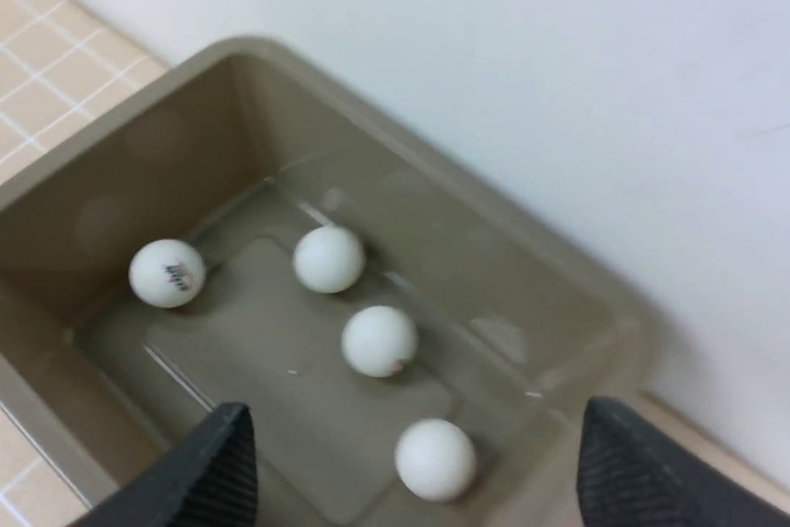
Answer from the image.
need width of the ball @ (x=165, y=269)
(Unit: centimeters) 4.2 cm
